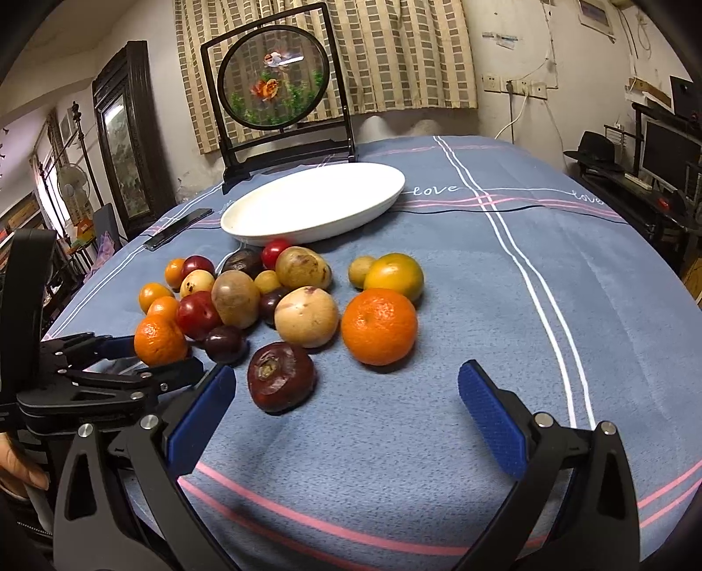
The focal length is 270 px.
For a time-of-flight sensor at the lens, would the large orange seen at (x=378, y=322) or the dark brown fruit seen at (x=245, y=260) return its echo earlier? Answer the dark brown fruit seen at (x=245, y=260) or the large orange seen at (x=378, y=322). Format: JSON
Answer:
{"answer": "the large orange"}
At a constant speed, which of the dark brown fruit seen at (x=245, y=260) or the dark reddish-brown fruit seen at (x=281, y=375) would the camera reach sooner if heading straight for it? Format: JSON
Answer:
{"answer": "the dark reddish-brown fruit"}
